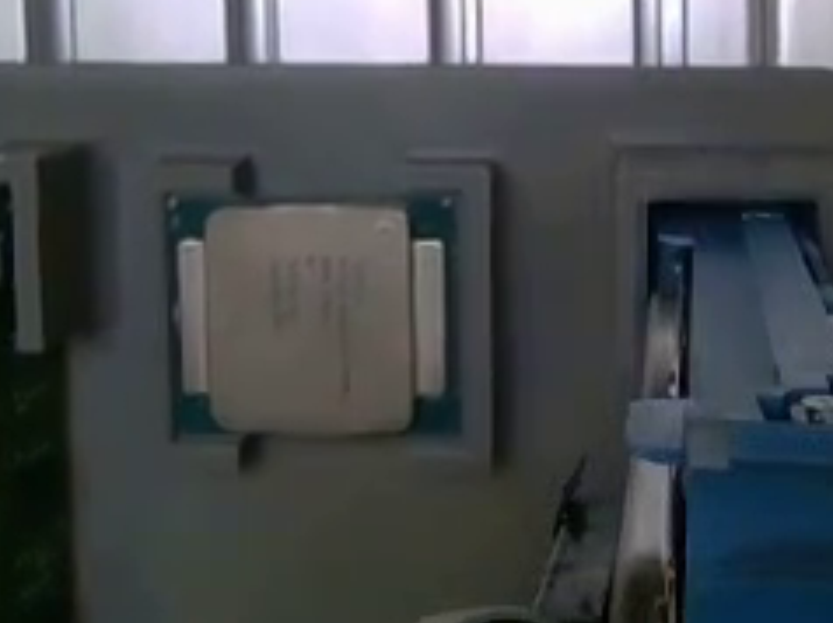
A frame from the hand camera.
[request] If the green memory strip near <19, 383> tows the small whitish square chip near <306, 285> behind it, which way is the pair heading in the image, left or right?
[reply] Left.
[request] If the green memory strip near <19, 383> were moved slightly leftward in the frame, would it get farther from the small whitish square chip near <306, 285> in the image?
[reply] Yes.
